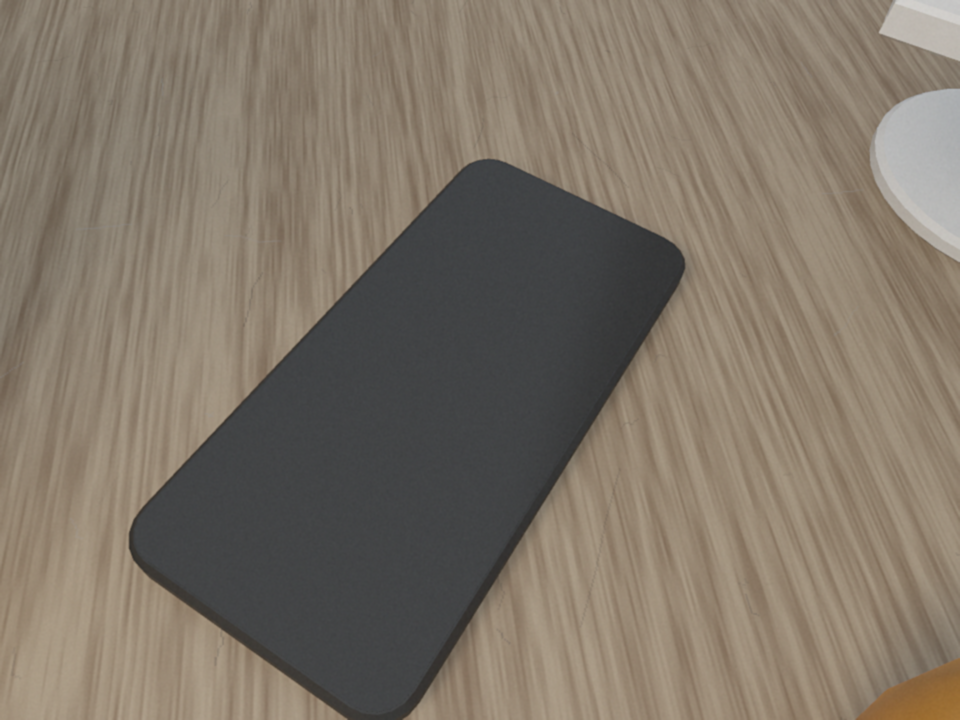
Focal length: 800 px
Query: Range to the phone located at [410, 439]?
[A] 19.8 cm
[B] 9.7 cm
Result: [A] 19.8 cm
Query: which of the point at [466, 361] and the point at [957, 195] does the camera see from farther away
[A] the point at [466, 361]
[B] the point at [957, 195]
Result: [B] the point at [957, 195]
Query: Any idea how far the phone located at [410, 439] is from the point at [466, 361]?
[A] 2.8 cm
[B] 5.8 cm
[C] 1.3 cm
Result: [A] 2.8 cm
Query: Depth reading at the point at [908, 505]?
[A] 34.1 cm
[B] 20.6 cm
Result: [B] 20.6 cm
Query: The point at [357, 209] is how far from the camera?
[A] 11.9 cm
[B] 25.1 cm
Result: [B] 25.1 cm
